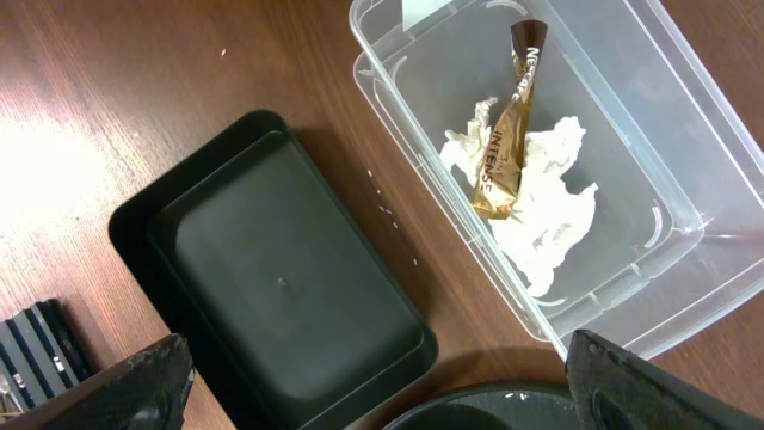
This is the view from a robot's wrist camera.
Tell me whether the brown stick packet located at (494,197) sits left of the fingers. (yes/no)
no

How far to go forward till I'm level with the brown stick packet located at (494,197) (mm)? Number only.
237

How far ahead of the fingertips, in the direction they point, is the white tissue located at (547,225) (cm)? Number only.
23.1

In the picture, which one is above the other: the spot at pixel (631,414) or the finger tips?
the finger tips

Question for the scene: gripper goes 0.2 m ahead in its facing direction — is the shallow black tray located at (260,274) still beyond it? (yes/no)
yes

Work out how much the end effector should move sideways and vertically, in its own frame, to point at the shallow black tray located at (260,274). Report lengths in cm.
left: 11.7; down: 14.1

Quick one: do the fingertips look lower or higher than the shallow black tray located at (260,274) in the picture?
lower

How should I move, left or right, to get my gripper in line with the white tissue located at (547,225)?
right

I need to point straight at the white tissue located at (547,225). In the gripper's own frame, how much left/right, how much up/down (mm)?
right: 145; down: 85

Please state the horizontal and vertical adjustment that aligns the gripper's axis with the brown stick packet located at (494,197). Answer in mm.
right: 96; down: 61

